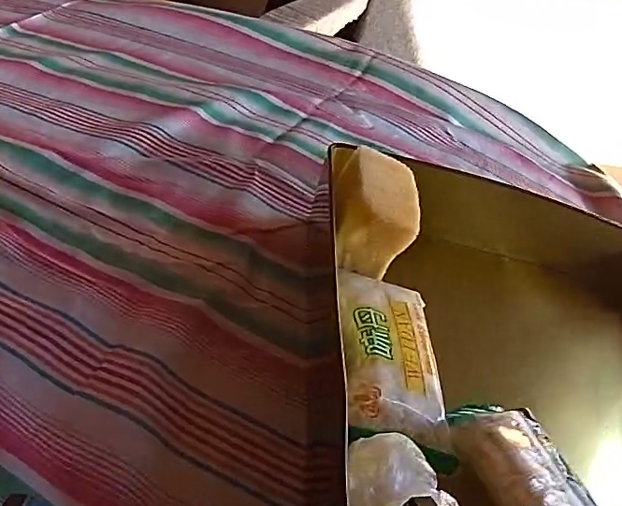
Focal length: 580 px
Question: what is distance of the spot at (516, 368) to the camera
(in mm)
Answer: About 301 mm

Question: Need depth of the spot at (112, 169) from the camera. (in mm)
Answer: About 344 mm

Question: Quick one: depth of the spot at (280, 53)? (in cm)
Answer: About 55 cm

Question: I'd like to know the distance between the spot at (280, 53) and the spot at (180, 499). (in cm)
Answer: About 46 cm

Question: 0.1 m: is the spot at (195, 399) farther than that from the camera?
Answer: Yes

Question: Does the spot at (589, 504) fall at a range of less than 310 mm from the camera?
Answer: Yes

